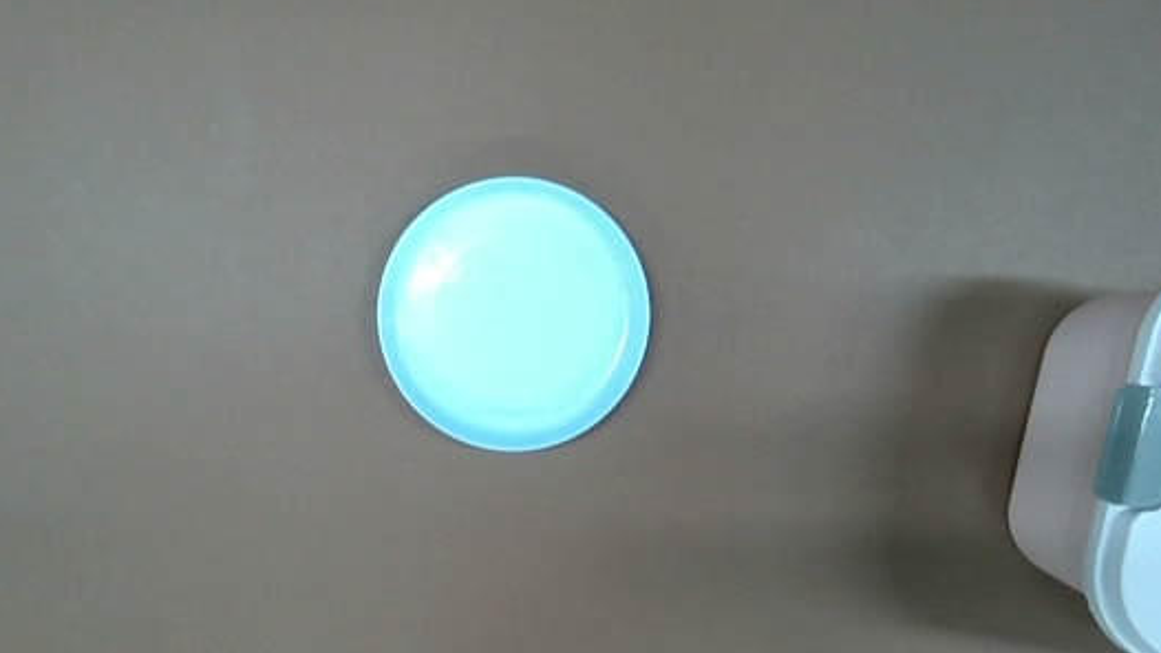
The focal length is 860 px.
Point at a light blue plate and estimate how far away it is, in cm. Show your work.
Pixel: (515, 301)
Edge pixels: (513, 177), (513, 451)
Span in pixels = 451 − 177 = 274 px
Real span ≈ 18.7 cm
Depth = focal length × real span ÷ span in pixels = 860 × 18.7 ÷ 274 = 58.7 cm
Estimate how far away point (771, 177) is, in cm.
59.2
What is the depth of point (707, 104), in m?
0.587
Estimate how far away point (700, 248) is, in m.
0.597
